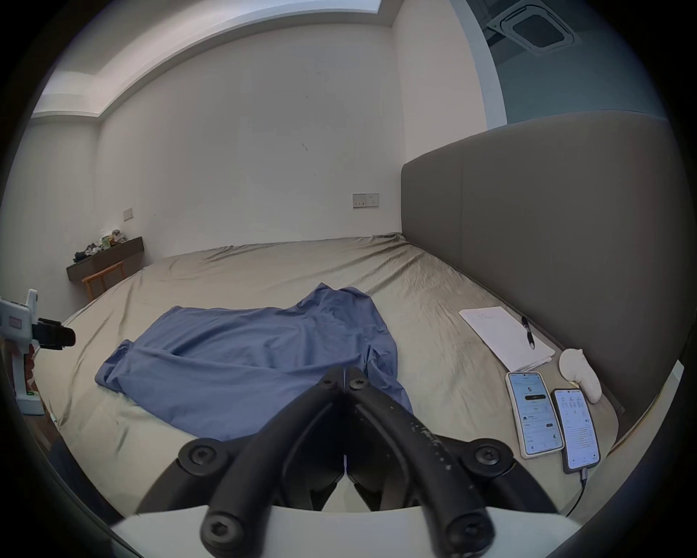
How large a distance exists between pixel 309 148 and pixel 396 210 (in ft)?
2.401

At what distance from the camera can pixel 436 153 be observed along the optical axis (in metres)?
0.728

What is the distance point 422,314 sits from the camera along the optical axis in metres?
0.470

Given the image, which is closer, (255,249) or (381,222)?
(255,249)

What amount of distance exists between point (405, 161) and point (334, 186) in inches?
20.69

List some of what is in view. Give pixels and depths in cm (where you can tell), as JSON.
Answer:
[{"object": "blue short-sleeved shirt", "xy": [248, 359], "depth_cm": 34.5}, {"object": "pen", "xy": [529, 331]}, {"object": "notepad", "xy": [505, 338], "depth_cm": 34.0}, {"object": "grey headboard", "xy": [547, 227]}]

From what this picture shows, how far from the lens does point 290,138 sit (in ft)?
3.687

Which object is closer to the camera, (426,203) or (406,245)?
(426,203)

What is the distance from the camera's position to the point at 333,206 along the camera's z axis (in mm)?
1321

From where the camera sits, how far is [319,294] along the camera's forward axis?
0.521m

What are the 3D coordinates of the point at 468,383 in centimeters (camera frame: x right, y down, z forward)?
(19.2, 16.5, 26.6)

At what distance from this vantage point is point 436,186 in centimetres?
78.2

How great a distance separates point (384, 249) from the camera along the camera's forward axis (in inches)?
41.58

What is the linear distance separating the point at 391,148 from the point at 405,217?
502 millimetres

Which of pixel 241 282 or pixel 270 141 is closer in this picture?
pixel 241 282

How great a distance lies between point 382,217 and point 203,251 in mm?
1358

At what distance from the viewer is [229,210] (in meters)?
1.258

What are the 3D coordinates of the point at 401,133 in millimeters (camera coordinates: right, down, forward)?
(361, -999, 1153)
